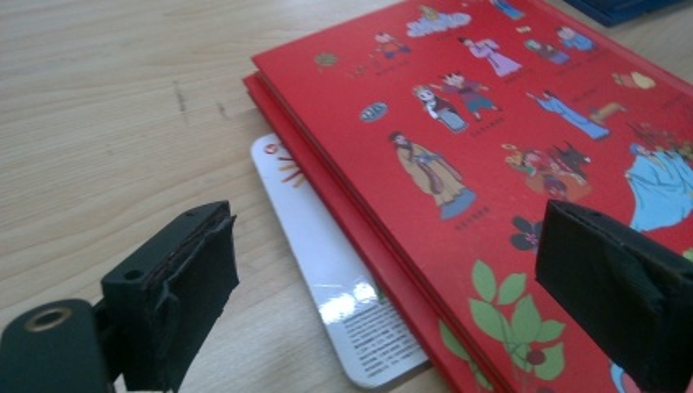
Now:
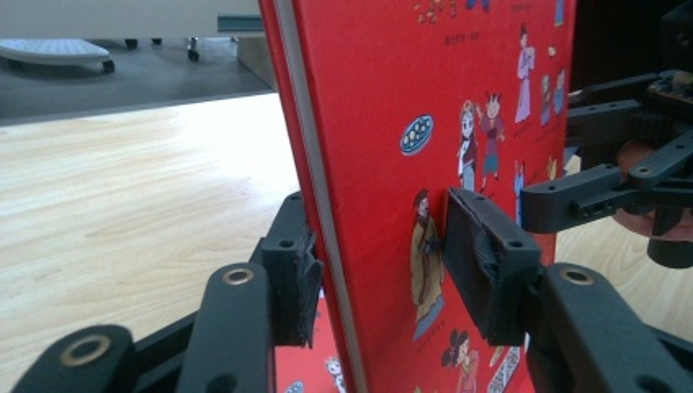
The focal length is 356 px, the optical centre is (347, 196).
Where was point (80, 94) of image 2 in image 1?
out of view
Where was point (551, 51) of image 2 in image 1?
moved
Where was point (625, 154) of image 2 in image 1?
out of view
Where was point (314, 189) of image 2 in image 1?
moved
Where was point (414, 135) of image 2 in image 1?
moved
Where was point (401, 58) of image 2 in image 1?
moved
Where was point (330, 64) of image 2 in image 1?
moved
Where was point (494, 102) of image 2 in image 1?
moved
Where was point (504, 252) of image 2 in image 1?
on the gripper
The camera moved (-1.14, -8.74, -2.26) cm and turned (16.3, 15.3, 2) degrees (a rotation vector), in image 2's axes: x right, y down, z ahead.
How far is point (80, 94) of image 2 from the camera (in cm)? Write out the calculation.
In image 1: out of view, so can't triangulate
Depth ~ 146.3 cm
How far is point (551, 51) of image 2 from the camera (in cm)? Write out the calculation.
In image 1: it moved, so can't triangulate
Depth ~ 17.7 cm
